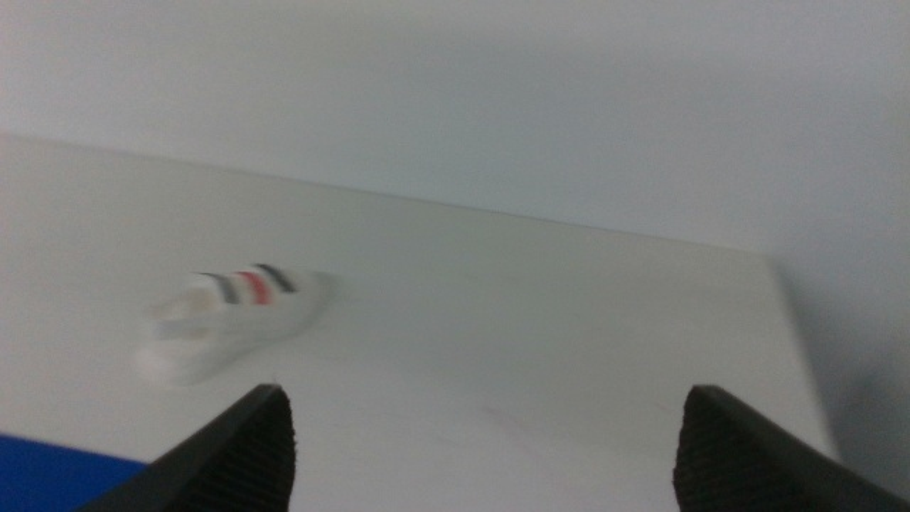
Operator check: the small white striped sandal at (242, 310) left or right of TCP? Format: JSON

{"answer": "left"}

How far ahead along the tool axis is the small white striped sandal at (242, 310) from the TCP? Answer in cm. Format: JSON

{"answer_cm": 31.8}

